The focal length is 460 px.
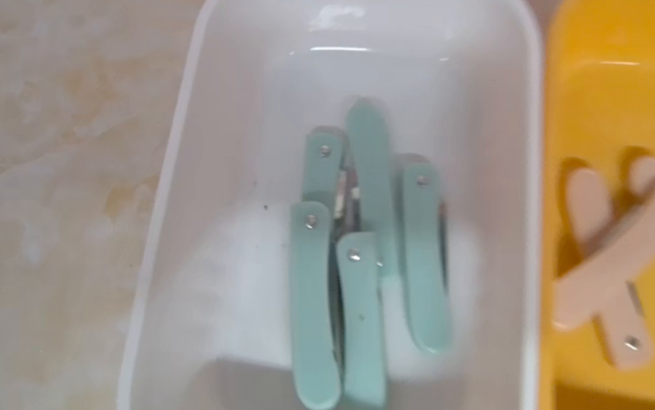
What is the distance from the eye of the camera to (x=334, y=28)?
0.27m

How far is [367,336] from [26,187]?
0.22m

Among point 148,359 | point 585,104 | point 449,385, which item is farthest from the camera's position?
point 585,104

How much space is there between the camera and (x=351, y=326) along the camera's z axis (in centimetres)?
22.9

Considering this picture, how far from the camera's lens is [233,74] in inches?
9.91

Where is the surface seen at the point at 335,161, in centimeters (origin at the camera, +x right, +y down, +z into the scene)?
(0.6, -2.3, 25.6)

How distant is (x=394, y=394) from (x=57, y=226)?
21.2cm

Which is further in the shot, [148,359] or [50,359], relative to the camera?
[50,359]

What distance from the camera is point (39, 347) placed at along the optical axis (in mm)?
264

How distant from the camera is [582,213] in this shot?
0.23 m

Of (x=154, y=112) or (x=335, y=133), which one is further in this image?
(x=154, y=112)

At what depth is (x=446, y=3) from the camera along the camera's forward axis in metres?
0.24

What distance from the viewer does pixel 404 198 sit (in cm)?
24.7

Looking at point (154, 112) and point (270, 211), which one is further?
point (154, 112)

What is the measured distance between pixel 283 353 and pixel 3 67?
0.25 metres

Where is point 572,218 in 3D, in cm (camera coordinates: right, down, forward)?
(13.2, 0.7, 23.2)

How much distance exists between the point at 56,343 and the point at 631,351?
0.30 m

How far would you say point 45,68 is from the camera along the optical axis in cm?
30.9

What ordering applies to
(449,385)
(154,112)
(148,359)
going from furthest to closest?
(154,112) → (449,385) → (148,359)

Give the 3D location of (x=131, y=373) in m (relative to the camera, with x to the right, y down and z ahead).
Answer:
(-0.076, 0.062, 0.187)

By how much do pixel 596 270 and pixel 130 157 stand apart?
0.27m

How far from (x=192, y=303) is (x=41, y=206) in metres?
0.13

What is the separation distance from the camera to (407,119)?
0.26 meters
